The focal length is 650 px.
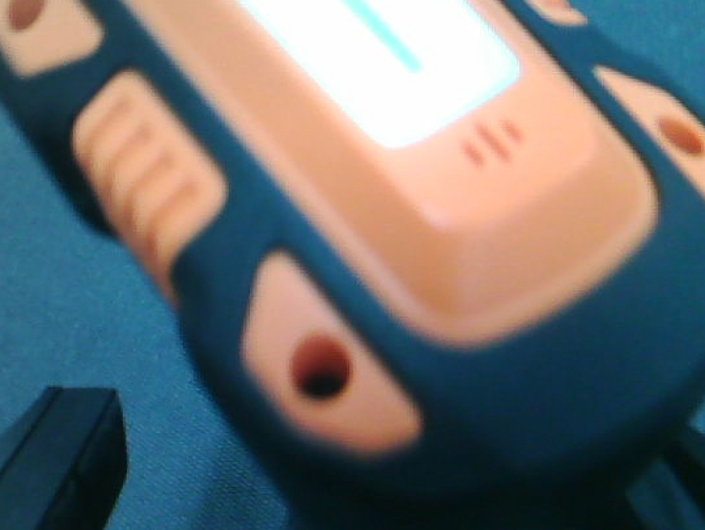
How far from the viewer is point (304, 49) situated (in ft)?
0.202

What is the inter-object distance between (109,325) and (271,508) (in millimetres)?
96

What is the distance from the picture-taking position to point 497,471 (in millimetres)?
51

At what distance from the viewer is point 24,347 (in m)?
0.243

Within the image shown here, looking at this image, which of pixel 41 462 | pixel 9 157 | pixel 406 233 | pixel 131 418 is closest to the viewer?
pixel 406 233

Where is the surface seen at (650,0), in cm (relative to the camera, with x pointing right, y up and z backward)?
(15.3, 13.6, -34.2)

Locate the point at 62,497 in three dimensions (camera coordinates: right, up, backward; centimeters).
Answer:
(-3.4, -2.8, -7.7)

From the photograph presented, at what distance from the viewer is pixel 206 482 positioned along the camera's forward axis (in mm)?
209

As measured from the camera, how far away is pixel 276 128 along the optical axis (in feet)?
0.191

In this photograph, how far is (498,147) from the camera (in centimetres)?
6.1

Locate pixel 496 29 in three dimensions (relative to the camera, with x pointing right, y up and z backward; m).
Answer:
(0.015, 0.025, -0.071)

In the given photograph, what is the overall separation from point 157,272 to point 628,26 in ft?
1.095

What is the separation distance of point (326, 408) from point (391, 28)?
39 mm

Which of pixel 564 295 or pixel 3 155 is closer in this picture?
pixel 564 295

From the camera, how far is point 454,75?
66mm

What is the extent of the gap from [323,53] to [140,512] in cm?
18.4

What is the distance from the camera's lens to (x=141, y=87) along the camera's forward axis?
0.198 feet

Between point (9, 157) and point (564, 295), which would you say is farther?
point (9, 157)

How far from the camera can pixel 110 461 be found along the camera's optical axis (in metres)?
0.093

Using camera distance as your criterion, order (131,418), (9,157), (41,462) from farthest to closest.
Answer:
(9,157) → (131,418) → (41,462)

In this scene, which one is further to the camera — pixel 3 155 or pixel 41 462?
pixel 3 155

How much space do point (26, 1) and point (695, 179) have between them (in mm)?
68
